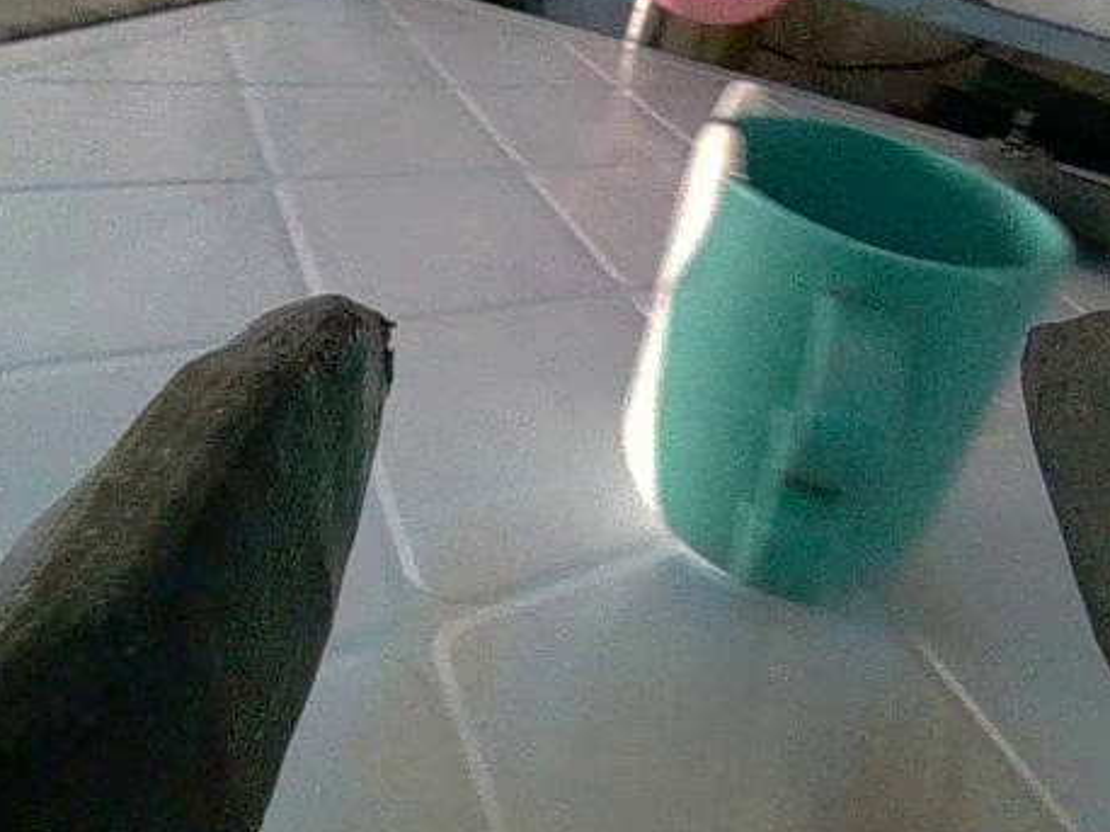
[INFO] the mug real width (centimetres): 7.2
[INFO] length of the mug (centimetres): 11.1
